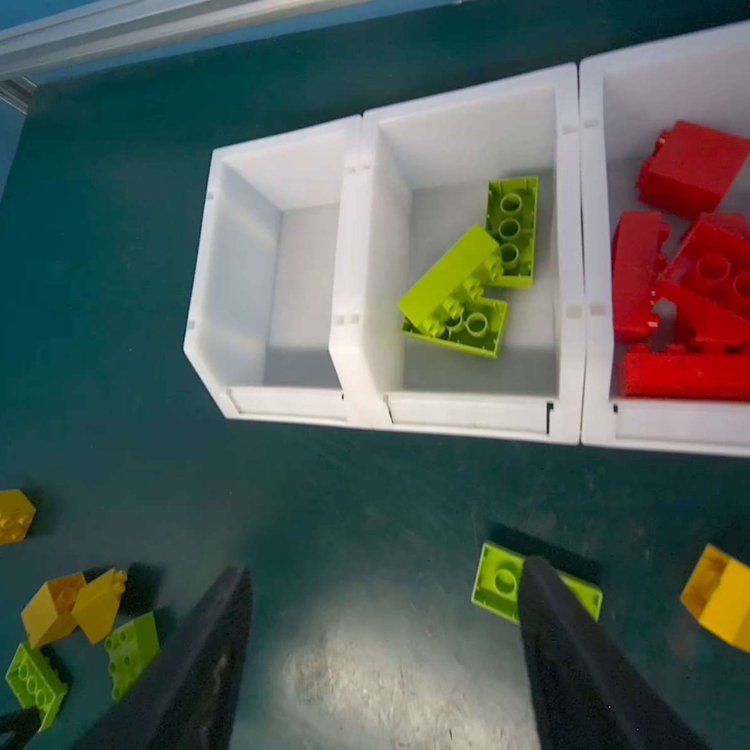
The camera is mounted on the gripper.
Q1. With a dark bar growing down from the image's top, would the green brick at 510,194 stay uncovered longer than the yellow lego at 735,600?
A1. No.

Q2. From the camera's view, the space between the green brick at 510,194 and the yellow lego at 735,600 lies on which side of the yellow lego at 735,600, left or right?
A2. Left.

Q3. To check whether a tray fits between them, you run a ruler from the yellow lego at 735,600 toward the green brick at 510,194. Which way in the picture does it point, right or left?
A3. Left.

